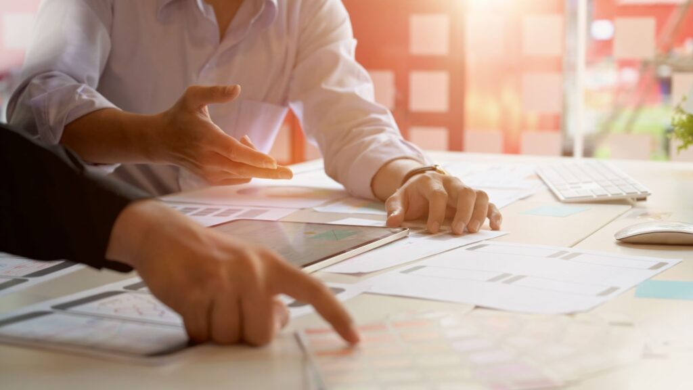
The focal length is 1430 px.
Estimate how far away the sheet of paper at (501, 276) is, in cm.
89.6
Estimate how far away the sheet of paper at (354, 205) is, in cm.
143.2
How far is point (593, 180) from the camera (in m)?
1.64
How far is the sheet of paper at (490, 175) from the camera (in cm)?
187.2
